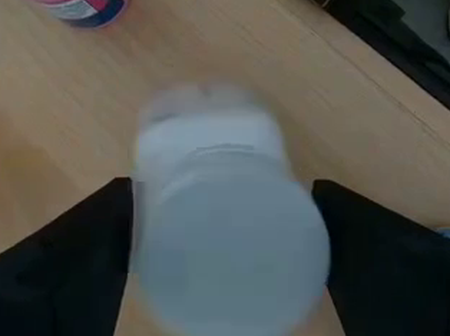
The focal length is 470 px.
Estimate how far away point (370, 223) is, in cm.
8.1
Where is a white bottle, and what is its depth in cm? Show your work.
Location: (231, 233)
Edges: (136, 216), (320, 216)
Apparent span = 320 − 136 = 184 px
Actual span ≈ 3.4 cm
Depth = focal length × actual span / apparent span = 470 × 3.4 / 184 = 8.7 cm
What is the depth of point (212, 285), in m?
0.084
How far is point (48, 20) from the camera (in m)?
0.207
